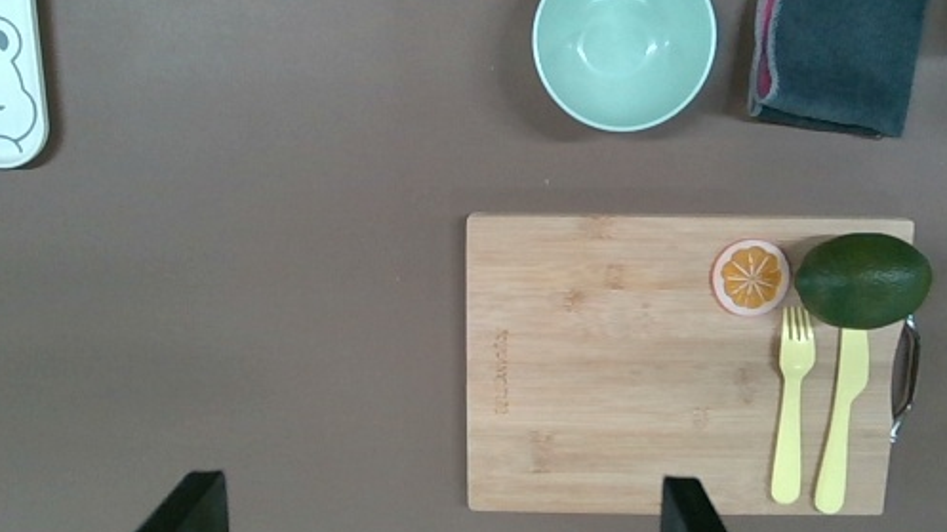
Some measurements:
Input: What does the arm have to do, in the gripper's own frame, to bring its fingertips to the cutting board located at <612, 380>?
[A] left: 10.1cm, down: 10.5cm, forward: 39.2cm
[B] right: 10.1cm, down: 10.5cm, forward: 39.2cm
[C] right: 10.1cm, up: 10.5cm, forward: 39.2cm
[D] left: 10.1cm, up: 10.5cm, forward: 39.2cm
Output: B
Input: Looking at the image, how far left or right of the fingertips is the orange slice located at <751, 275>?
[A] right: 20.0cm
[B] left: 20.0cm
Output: A
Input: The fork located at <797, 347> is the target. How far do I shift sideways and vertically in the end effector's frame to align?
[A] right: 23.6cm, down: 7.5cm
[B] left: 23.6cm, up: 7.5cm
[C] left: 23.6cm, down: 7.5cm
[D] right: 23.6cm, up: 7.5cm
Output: A
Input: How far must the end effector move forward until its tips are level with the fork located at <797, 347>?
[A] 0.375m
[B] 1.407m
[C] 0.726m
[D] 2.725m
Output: A
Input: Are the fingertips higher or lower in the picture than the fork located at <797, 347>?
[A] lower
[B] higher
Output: A
